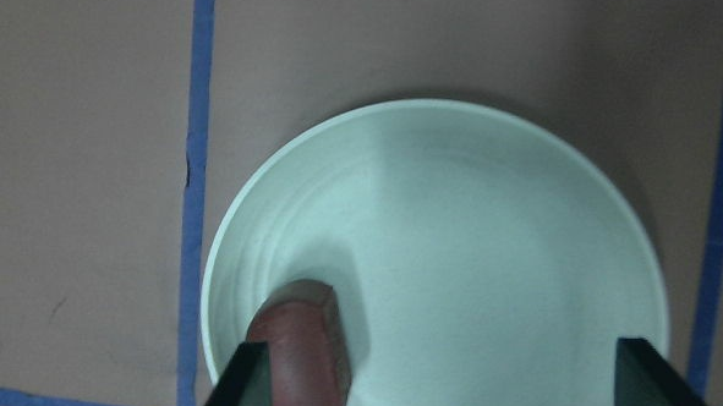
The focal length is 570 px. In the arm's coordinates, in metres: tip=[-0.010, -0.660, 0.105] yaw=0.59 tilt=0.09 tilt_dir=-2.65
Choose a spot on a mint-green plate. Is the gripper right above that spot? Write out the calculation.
Mint-green plate: pixel (487, 263)
Going straight down, the gripper lands at: (442, 253)
Error right in the image ~ 0.021 m
Error up in the image ~ -0.004 m
Image right, in the arm's axes = (cos(yaw), sin(yaw)) = (cos(0.59), sin(0.59)) = (0.831, 0.556)
Image up, in the arm's axes = (-sin(yaw), cos(yaw)) = (-0.556, 0.831)
Move = error right * image right + error up * image up = 0.021 * (0.831, 0.556) + (-0.004) * (-0.556, 0.831) = (0.020, 0.008) m
New position = tip + move = (-0.010, -0.660) + (0.020, 0.008) = (0.010, -0.652) m
Length of the move = sqrt(0.020**2 + 0.008**2) = 0.022 m
Lined up (within 0.02 m)? 0.022 >= 0.02, so no
